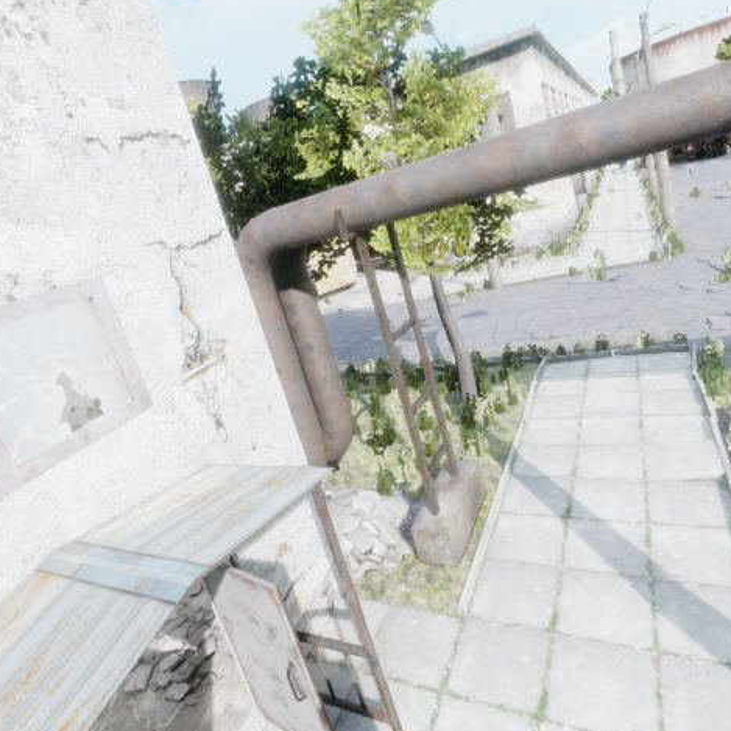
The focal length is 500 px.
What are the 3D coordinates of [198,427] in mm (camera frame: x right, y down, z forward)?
(-1783, 645, 5274)

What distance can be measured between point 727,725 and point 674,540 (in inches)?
91.9

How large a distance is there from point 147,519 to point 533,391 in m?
9.21

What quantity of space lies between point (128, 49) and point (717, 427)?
32.2 ft

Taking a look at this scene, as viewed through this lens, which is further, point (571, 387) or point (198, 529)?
point (571, 387)

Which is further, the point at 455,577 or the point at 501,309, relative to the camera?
the point at 501,309

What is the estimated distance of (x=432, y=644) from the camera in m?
6.26

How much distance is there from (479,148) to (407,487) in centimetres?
625

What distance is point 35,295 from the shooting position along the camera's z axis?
3907mm

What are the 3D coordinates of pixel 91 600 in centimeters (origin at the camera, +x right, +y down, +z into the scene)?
(-179, 151, 326)

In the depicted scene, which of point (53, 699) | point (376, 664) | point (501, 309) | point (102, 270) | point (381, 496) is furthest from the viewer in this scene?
point (501, 309)

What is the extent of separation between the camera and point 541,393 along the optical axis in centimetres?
1144

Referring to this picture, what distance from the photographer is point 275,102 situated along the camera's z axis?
10920 mm

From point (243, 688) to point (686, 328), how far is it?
12.3 meters

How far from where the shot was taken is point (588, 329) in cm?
1423

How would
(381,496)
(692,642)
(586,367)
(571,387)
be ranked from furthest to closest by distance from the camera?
(586,367) > (571,387) > (381,496) > (692,642)

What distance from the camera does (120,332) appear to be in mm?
4568

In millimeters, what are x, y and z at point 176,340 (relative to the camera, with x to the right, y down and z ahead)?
(-1975, -275, 5093)

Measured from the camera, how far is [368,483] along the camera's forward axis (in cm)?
987

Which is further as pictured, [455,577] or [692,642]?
[455,577]

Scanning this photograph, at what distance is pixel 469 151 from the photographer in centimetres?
509

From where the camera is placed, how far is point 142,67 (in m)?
4.92

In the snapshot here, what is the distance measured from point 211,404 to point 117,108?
10.4 feet
